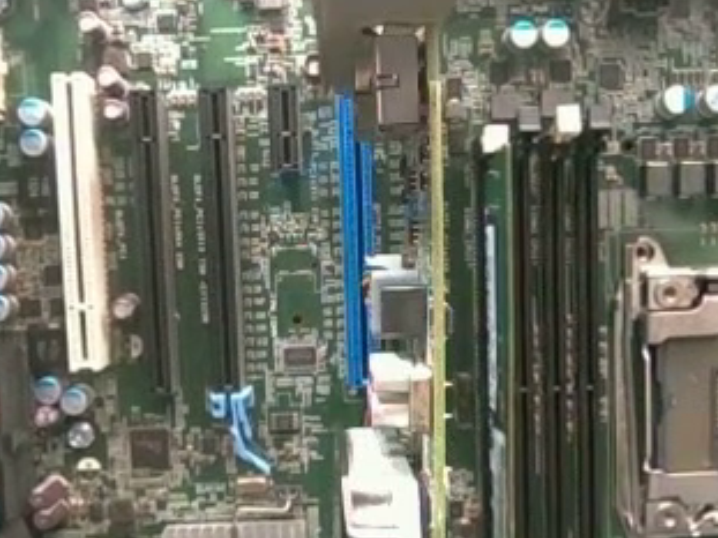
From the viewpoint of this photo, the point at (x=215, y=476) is 28 cm away.
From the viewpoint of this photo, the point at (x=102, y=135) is 27 cm away.
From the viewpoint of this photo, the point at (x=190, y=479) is 28 cm away.
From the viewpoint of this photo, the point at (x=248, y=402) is 27 cm away.
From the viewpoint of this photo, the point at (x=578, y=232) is 28 cm away.
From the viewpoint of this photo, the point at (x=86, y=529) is 28 cm away.
